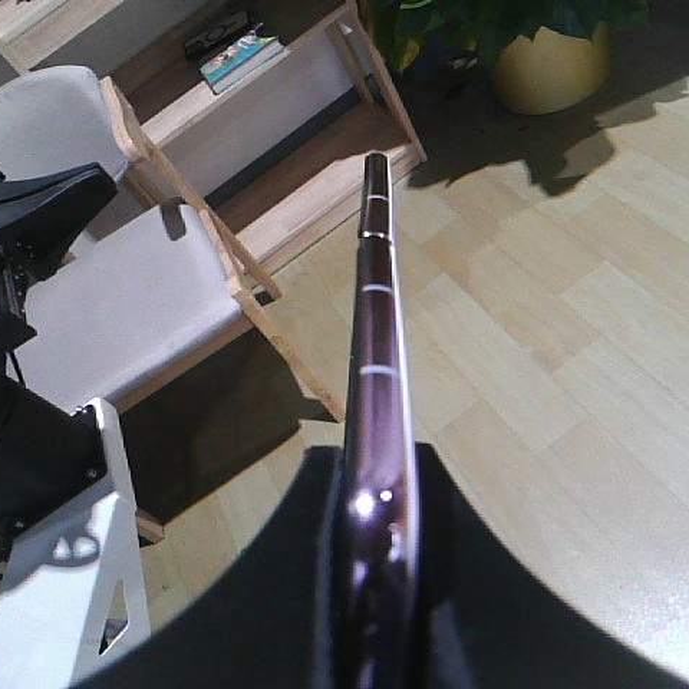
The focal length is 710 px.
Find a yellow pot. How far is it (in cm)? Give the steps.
Position in the image: (550, 63)
Edges: (491, 75), (608, 67)
Size in the image = sqrt((608 - 491)**2 + (75 - 67)**2) = 117 px
Actual size ~ 27.7 cm
Depth = focal length * actual size / size in the image = 710 * 27.7 / 117 = 168.1 cm
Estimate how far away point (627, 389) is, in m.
1.27
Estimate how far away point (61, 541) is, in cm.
54.3
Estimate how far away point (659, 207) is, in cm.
147.4
